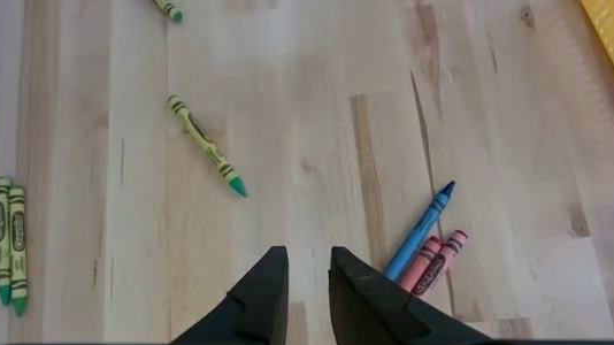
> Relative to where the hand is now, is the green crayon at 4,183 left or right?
I'd say left.
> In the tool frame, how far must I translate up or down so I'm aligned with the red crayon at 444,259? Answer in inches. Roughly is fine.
For the arm to point straight at the red crayon at 444,259, its up/down shift in the tool frame is 2 in down.
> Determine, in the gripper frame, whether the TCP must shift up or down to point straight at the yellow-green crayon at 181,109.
The gripper should go up.
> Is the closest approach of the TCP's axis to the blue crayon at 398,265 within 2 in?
no
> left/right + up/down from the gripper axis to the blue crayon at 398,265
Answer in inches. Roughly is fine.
It's 2 in right and 2 in down in the gripper's frame.
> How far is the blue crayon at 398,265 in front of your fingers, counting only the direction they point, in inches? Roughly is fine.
Around 4 in forward.
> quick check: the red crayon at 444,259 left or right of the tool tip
Easy: right.
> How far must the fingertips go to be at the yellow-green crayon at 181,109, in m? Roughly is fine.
0.20 m in a straight line.
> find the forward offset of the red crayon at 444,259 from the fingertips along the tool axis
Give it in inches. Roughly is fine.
4 in from the fingertips.
